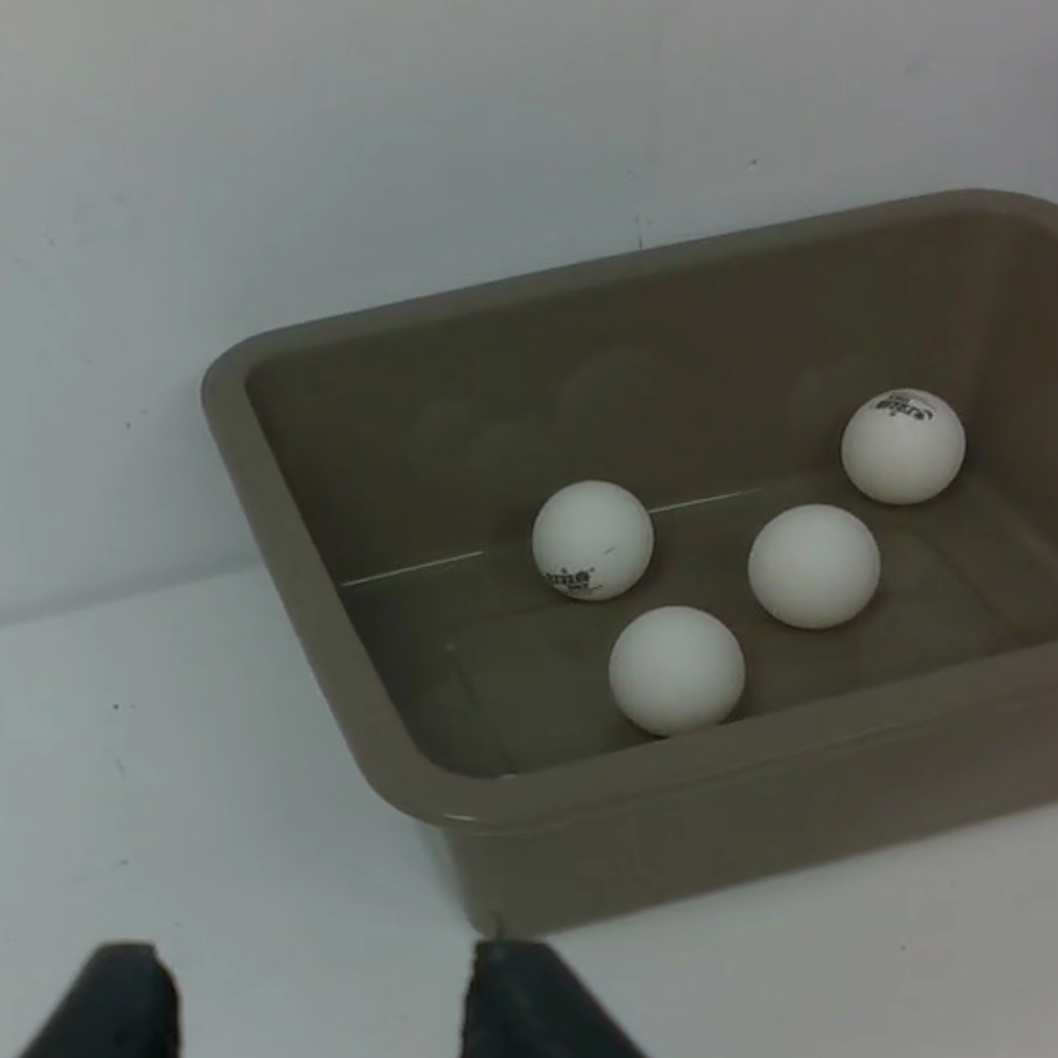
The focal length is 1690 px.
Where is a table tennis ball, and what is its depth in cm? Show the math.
Pixel: (905, 439)
Endpoints: (863, 406), (944, 487)
Apparent span = sqrt((944 - 863)**2 + (487 - 406)**2) = 115 px
Physical span ~ 3.9 cm
Distance = focal length * physical span / apparent span = 1690 * 3.9 / 115 = 57.3 cm
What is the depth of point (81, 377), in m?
0.538
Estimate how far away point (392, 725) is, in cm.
40.8
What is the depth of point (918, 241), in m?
0.571
